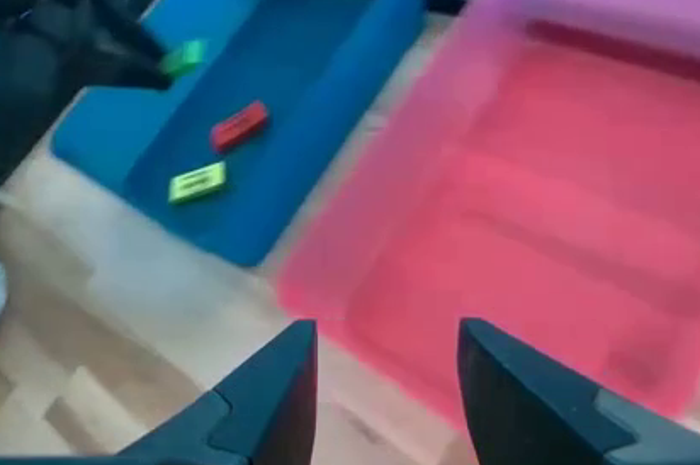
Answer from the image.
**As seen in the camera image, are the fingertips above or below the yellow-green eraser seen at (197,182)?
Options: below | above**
below

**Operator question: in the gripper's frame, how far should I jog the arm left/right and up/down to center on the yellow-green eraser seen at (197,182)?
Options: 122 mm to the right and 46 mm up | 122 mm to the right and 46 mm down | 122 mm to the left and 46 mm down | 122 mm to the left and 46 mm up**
122 mm to the left and 46 mm down

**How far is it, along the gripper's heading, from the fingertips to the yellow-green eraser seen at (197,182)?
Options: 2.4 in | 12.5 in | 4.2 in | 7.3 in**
12.5 in

